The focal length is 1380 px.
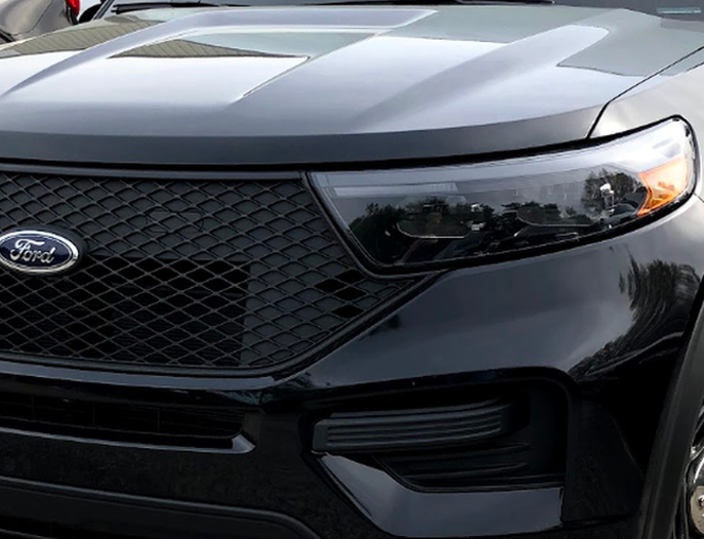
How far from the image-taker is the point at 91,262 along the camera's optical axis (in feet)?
6.86

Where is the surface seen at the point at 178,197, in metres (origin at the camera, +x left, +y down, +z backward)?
(0.26, -0.11, -2.07)

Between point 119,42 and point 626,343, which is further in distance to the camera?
point 119,42

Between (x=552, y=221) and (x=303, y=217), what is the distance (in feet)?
1.21

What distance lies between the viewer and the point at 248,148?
2048 mm

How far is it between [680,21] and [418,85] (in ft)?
2.62

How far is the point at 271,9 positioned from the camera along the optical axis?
3096mm

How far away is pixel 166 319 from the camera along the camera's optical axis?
206 cm

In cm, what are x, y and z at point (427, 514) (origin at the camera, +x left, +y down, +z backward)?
(-11, 35, -200)

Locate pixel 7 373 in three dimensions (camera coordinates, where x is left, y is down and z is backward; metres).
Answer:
(0.53, 0.16, -2.12)

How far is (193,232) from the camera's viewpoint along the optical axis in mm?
2049

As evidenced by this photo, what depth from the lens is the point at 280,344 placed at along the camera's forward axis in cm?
201

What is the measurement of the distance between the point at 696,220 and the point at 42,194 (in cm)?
103

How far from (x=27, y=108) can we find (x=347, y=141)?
1.91ft

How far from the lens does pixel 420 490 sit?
2006 mm

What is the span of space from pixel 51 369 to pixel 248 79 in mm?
592

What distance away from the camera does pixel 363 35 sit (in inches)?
105

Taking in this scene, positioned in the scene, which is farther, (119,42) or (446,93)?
(119,42)

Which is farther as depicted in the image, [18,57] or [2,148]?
[18,57]

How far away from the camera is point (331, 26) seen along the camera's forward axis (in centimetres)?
280

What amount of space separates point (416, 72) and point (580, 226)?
1.51ft
